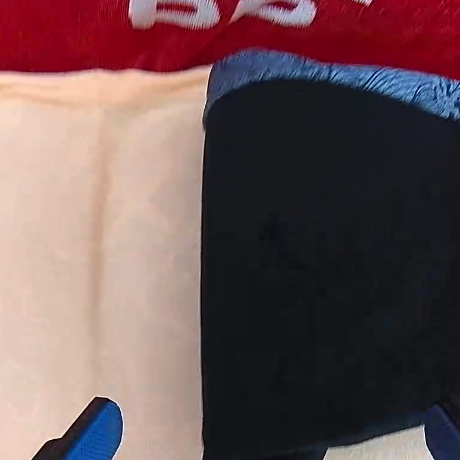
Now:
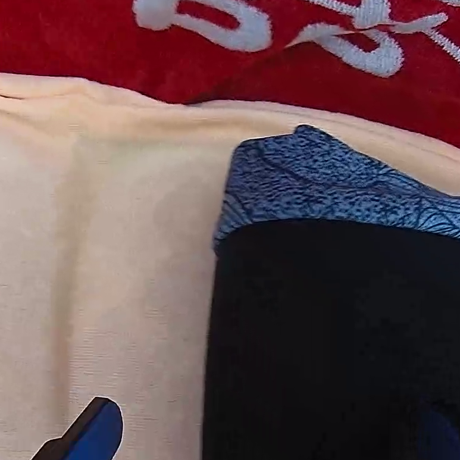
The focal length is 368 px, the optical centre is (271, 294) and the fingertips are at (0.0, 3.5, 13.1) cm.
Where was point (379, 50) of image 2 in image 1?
[298, 8]
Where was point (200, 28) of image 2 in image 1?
[173, 19]
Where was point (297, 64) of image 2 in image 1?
[243, 30]
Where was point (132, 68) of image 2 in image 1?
[135, 55]
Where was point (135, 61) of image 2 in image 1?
[136, 50]
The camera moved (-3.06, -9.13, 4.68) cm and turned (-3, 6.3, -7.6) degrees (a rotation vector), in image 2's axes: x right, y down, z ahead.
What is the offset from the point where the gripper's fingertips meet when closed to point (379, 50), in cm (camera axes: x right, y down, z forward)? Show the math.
In image 1: (298, 8)
Lens distortion: noticeable, but triangulation still works here
Corrected for the turn = (298, 8) rotated by (3, -6.3, 7.6) degrees = (298, -18)
Parallax in x = 298 − 379 = -81 px
Pixels from centre = 298 − 271 = 27 px
Depth = (focal length × move right − pixels from centre × move ahead) / parallax = (368 × (-3.06) − 27 × 4.68) / (-81) = (-1126.08 − 126.36) / (-81) = -1252.44 / (-81) = 15.5 cm
Right of the camera ≈ 5.7 cm
Down from the camera ≈ -12.7 cm
Offset = (right, down, depth) − fingertips = (5.7, -12.7, 15.5) − (0.0, 3.5, 13.1) = (5.7, -16.2, 2.4) cm
If I closed now, would that point be between the fingertips? no
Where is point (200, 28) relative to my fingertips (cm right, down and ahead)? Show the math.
In image 1: (173, 19)
Lens distortion: too large to triangulate
Depth ≈ 13.8 cm
Right of the camera ≈ -3.4 cm
Down from the camera ≈ -12.5 cm
Offset = (right, down, depth) − fingertips = (-3.4, -12.5, 13.8) − (0.0, 3.5, 13.1) = (-3.4, -16.0, 0.7) cm
If I closed now, would that point be between the fingertips? no
